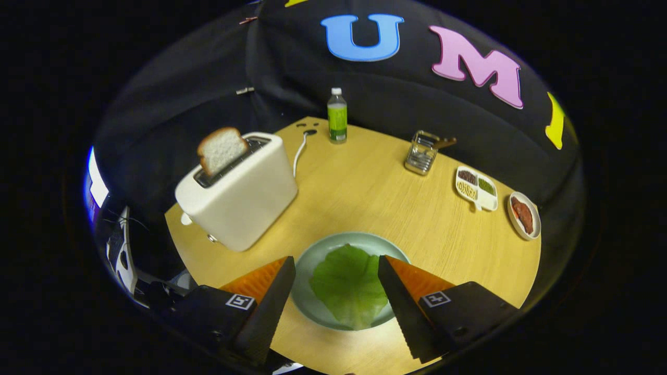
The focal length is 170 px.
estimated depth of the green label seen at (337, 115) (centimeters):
48.2
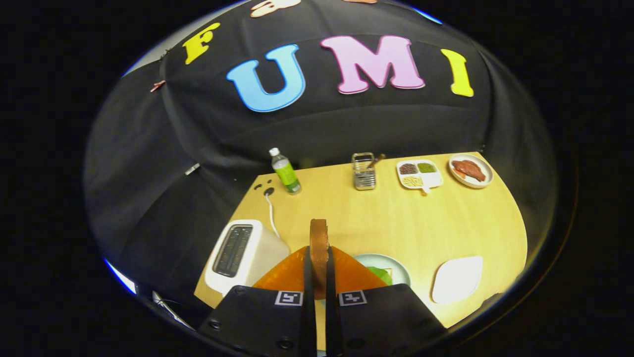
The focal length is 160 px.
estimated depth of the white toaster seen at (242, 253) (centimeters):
26.4
